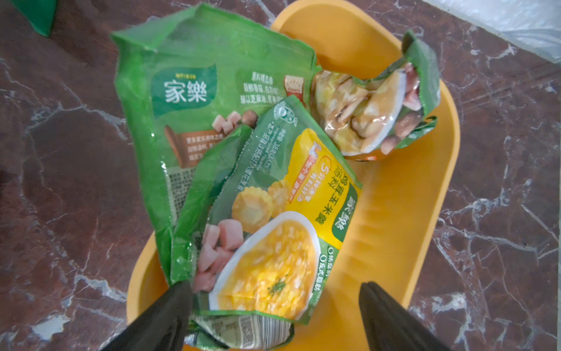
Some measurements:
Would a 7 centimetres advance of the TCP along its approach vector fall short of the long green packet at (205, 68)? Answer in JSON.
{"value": false}
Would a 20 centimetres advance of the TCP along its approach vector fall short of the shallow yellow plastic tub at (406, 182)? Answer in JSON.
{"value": false}
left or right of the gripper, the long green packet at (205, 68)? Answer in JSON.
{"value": "left"}
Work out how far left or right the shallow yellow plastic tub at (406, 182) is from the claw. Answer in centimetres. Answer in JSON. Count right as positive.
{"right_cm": 11.5}
